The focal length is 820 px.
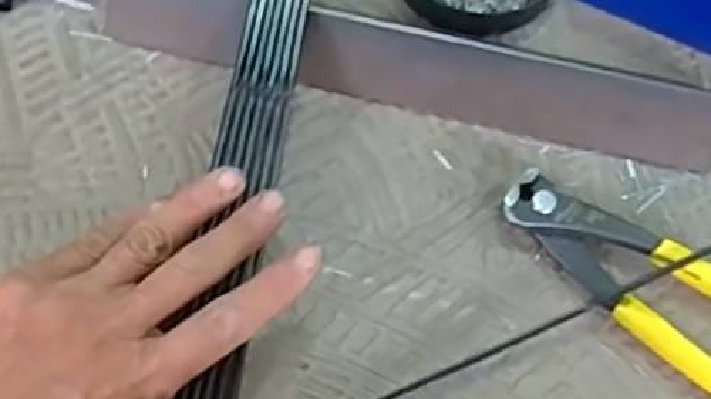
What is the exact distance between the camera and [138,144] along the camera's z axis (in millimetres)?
357

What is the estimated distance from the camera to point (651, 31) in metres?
0.410

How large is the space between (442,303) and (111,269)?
0.430ft

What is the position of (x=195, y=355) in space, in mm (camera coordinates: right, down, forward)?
(-56, 55, 288)

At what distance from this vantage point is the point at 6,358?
287 mm

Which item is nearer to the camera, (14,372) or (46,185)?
(14,372)

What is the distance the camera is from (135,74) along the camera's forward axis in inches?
14.82

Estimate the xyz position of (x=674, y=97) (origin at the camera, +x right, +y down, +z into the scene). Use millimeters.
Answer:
(139, -45, 361)

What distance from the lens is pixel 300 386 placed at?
31.2 cm

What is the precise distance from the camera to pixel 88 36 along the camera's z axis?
15.09 inches

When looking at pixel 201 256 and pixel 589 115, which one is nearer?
pixel 201 256

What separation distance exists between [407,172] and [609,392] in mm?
122

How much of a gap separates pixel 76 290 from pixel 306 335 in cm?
8.9

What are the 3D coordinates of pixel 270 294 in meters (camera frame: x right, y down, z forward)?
(-0.030, 0.034, 0.292)

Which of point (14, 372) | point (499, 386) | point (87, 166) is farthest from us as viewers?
point (87, 166)

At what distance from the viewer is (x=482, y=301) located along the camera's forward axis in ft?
1.102

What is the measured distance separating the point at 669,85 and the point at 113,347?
0.256 m

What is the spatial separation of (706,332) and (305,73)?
0.671 feet

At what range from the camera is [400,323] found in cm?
33.0

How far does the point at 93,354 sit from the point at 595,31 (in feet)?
0.923

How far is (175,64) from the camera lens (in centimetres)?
38.0

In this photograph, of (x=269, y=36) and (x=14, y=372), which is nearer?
(x=14, y=372)

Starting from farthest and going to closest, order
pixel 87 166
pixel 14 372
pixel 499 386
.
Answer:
pixel 87 166, pixel 499 386, pixel 14 372
